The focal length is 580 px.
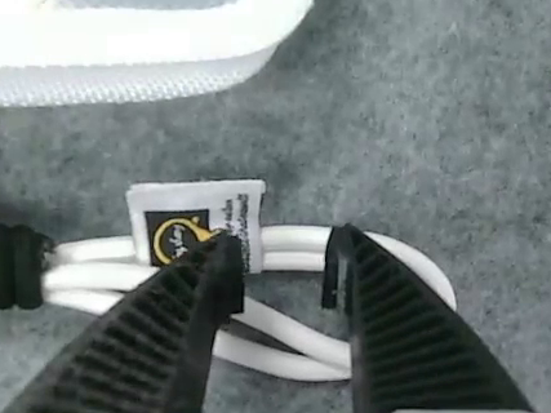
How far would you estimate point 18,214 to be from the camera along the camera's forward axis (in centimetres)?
13.2

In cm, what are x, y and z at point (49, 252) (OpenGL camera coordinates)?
(-5.0, -1.0, -13.1)

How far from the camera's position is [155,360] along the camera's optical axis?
0.314 feet

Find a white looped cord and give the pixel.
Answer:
(306, 354)

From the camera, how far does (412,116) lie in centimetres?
14.4

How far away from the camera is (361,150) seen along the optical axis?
0.466 ft

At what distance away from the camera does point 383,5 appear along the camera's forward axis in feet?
0.468

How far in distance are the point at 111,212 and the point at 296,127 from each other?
0.155ft

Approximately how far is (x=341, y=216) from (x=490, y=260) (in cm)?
3.9

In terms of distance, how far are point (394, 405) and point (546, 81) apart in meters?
0.101

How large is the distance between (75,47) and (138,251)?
47 millimetres

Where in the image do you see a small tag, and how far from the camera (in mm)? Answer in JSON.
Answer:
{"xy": [196, 222], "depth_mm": 132}

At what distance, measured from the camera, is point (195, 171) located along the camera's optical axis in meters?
0.137

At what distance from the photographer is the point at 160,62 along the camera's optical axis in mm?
130

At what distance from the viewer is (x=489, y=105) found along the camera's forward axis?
5.76 inches

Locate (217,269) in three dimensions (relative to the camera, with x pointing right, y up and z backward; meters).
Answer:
(-0.012, -0.013, -0.119)
